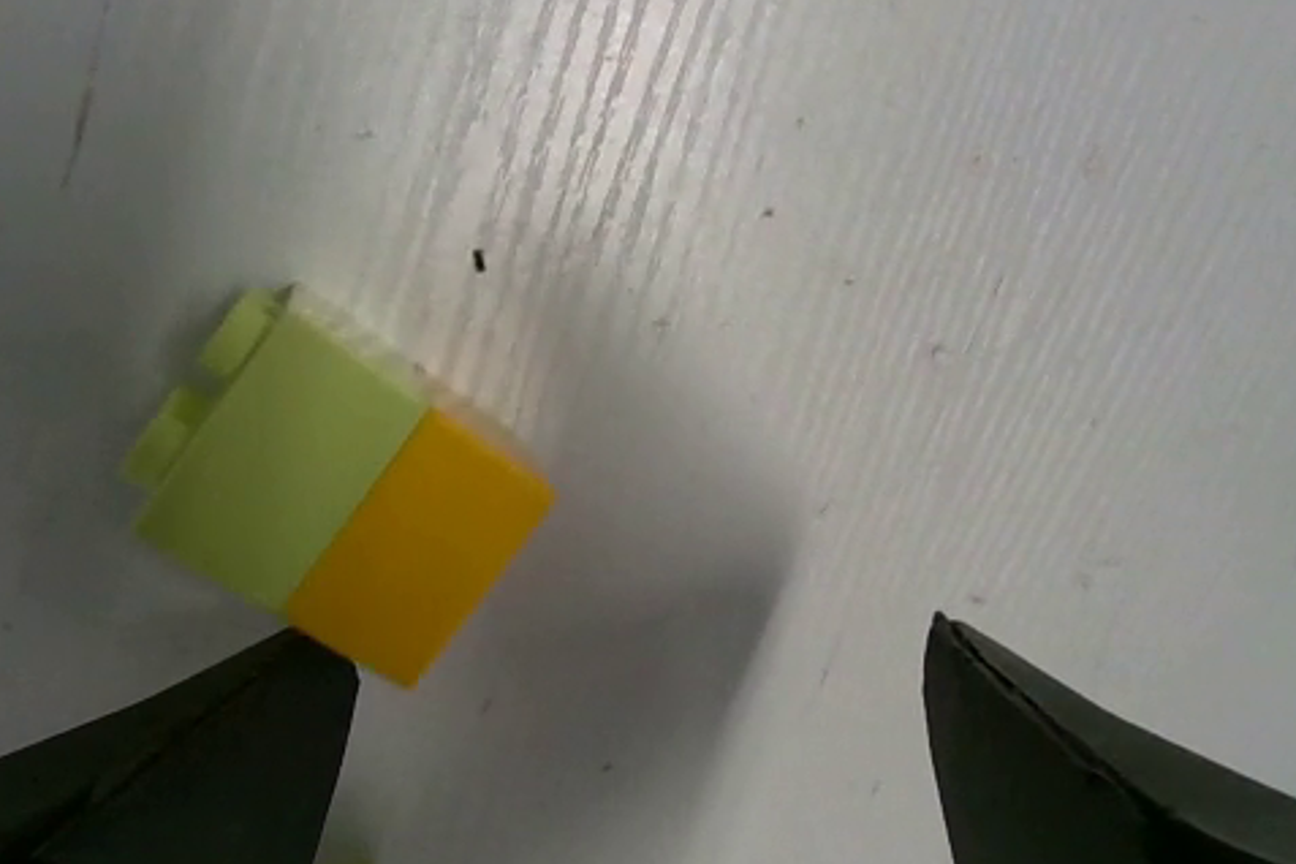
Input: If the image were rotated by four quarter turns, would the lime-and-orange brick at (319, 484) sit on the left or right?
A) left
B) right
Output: A)
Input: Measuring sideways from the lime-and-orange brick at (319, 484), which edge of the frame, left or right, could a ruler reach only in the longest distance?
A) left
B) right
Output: B)
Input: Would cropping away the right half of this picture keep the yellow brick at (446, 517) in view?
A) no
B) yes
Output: B)
